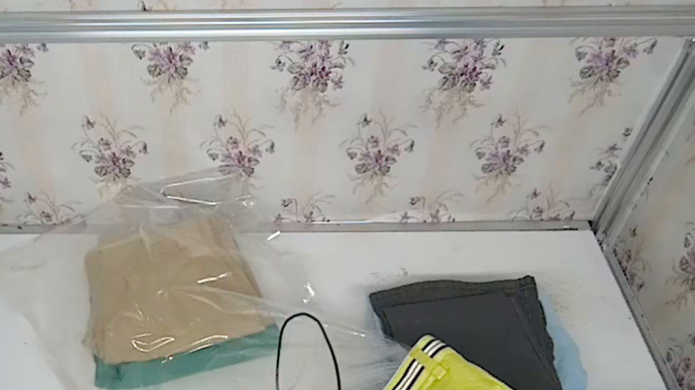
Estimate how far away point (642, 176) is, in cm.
116.9
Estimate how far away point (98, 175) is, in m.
1.185
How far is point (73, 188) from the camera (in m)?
1.196
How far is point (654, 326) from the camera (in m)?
1.156
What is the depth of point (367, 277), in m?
1.152
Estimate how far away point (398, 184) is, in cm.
122.5
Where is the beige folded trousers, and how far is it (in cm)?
(174, 287), 100.3 cm
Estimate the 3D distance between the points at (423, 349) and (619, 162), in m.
0.649
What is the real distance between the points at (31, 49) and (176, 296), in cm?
41.9
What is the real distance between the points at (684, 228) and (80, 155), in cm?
96.2
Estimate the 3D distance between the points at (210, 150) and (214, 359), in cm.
37.4
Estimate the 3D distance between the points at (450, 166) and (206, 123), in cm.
42.3
